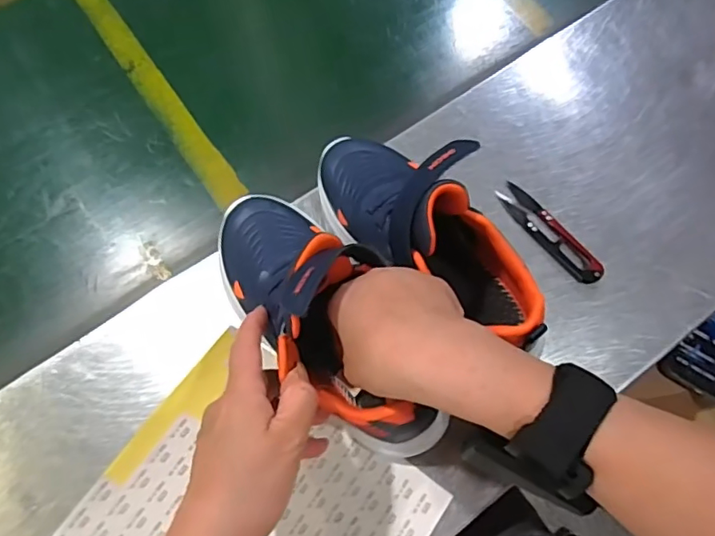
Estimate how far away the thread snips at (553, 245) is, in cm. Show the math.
Endpoints: (506, 182), (603, 276)
Actual size ≈ 11.0 cm
Apparent size = √((603 - 506)² + (276 - 182)²) = 135 px
Focal length ≈ 550 px
Distance = focal length × actual size / apparent size = 550 × 11.0 / 135 = 44.8 cm
